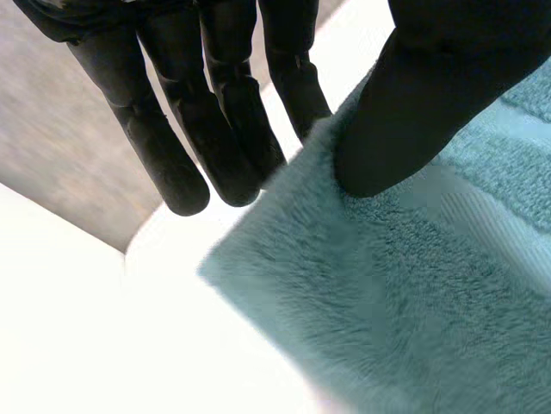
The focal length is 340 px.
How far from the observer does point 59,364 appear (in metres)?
0.34

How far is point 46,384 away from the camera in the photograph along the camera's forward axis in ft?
1.03

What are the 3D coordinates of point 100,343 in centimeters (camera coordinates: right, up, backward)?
(-21.0, -15.9, -40.0)

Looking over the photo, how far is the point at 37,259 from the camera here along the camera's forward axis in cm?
44.2

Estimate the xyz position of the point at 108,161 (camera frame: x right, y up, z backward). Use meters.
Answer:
(-0.295, 0.084, -0.589)

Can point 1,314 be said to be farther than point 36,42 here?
No

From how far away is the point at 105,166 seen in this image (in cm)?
59.0

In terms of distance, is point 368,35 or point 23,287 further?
point 368,35

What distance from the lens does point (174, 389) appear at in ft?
1.11

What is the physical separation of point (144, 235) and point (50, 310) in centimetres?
24.7

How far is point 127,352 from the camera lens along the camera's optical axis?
418mm

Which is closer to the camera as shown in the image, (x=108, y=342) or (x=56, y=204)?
(x=108, y=342)

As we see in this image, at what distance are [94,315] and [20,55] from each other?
390 mm

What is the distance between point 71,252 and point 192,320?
0.27 meters

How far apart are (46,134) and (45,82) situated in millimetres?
79

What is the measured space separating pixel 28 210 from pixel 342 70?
528 millimetres

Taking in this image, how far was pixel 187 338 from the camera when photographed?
1.202 ft

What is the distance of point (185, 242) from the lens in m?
0.50

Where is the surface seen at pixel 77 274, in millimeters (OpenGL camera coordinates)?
(-285, -93, -480)

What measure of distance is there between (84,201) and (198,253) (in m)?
0.28

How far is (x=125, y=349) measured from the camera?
1.379 feet
